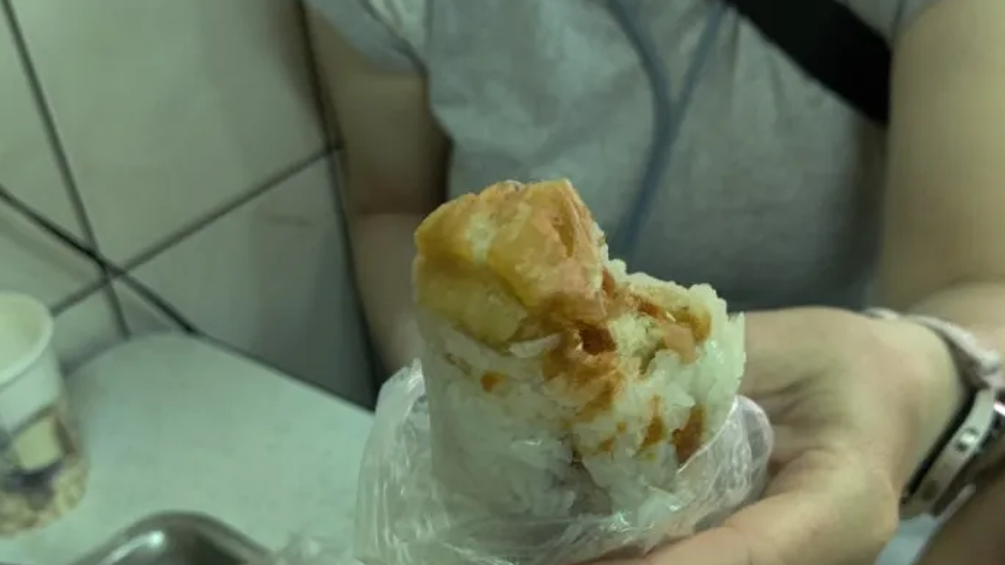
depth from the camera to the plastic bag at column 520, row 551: 37.3 centimeters
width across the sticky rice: 7.5 centimeters
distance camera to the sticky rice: 31.8 centimeters
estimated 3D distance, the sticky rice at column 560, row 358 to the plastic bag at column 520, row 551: 7.0 centimeters
